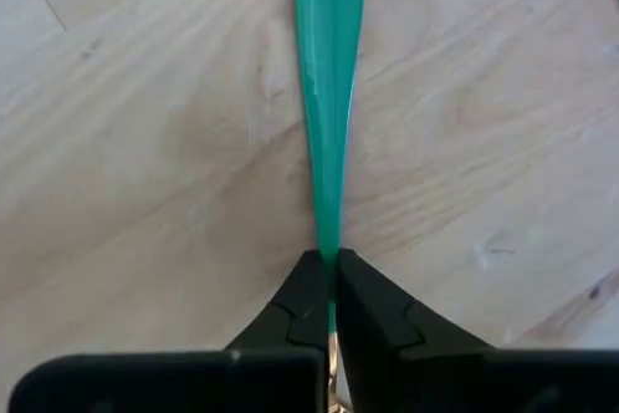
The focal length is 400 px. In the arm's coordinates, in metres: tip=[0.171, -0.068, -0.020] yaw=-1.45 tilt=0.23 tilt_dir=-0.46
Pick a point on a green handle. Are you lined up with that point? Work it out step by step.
Green handle: pixel (330, 102)
Spot straight below the gripper: (325, 263)
Gap right in the image: about -0.001 m
Gap up in the image: about 0.042 m
Image right, in the arm's axes = (cos(yaw), sin(yaw)) = (cos(-1.45), sin(-1.45)) = (0.121, -0.993)
Image up, in the arm's axes = (-sin(yaw), cos(yaw)) = (0.993, 0.121)
Move = gap right * image right + gap up * image up = -0.001 * (0.121, -0.993) + 0.042 * (0.993, 0.121) = (0.042, 0.006) m
New position = tip + move = (0.171, -0.068) + (0.042, 0.006) = (0.213, -0.062) m
Distance to move = sqrt(0.042^2 + 0.006^2) = 0.042 m
Lined up (within 0.02 m)? 0.042 >= 0.02, so no
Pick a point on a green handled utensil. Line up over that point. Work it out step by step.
Green handled utensil: pixel (330, 250)
Spot straight below the gripper: (325, 263)
Gap right in the image: about 0.000 m
Gap up in the image: about 0.007 m
Image right, in the arm's axes = (cos(yaw), sin(yaw)) = (cos(-1.45), sin(-1.45)) = (0.121, -0.993)
Image up, in the arm's axes = (-sin(yaw), cos(yaw)) = (0.993, 0.121)
Move = gap right * image right + gap up * image up = 0.000 * (0.121, -0.993) + 0.007 * (0.993, 0.121) = (0.007, 0.001) m
New position = tip + move = (0.171, -0.068) + (0.007, 0.001) = (0.178, -0.067) m
Distance to move = sqrt(0.007^2 + 0.001^2) = 0.007 m
Lined up before moving (within 0.02 m)? 0.007 < 0.02, so yes
